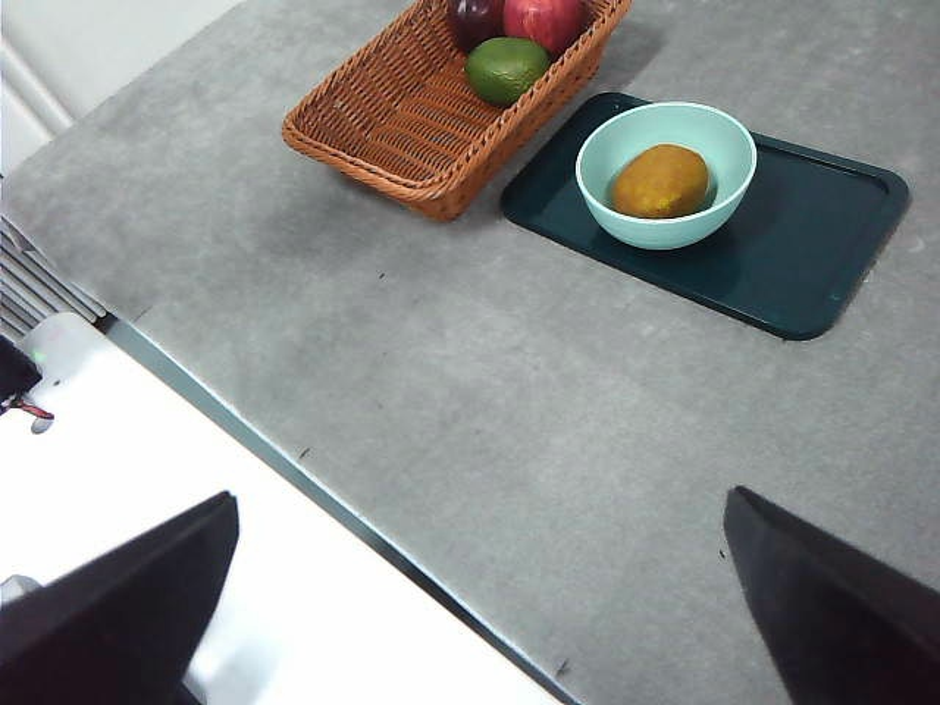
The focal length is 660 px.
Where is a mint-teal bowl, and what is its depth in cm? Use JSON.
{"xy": [604, 141], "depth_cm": 49.1}
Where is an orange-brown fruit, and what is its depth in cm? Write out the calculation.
Location: (661, 181)
Edge pixels: (614, 181), (708, 181)
Size in the image = 708 - 614 = 94 px
True size ≈ 6.4 cm
Distance = focal length × true size / size in the image = 660 × 6.4 / 94 = 44.9 cm
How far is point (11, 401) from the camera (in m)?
0.52
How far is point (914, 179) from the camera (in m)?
0.48
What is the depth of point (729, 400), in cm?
41.3
